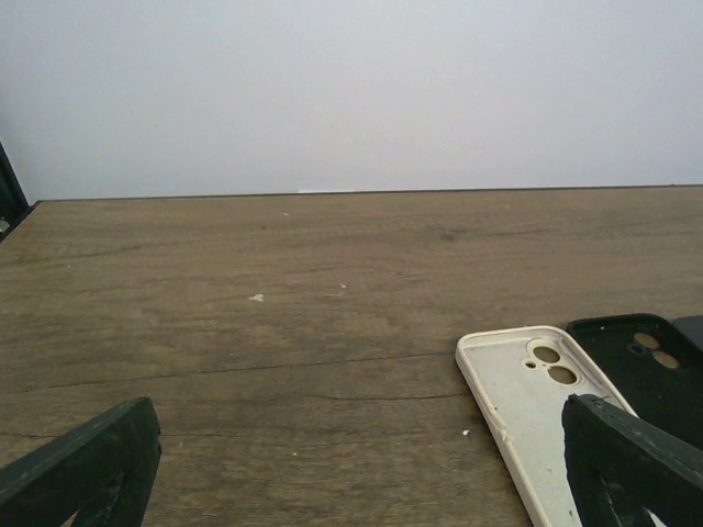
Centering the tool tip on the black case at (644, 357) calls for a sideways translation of 0.182 meters right.
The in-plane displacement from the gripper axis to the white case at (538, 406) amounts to 0.100 meters right and 0.097 meters down.
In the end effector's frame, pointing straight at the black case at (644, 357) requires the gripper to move down.
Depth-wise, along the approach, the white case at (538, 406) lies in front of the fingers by 0.110 meters.
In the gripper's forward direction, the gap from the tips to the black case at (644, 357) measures 0.150 meters.
